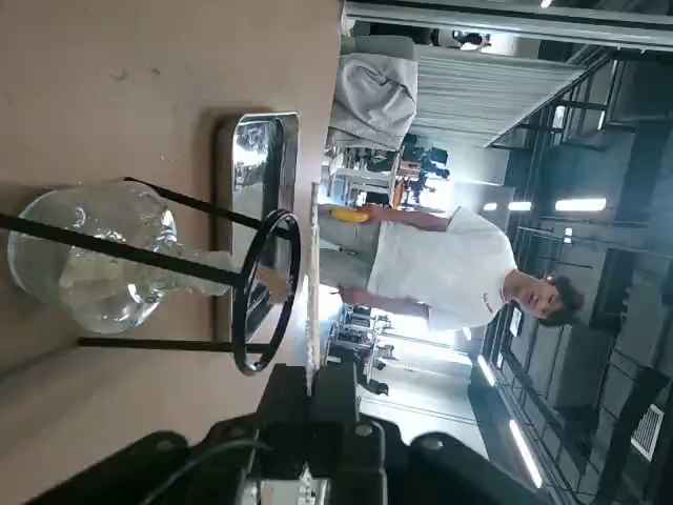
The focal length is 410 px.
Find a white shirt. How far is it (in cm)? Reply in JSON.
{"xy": [454, 268], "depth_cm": 177.3}
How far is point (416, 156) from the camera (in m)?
6.166
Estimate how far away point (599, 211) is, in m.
4.635
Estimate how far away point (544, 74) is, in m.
4.167
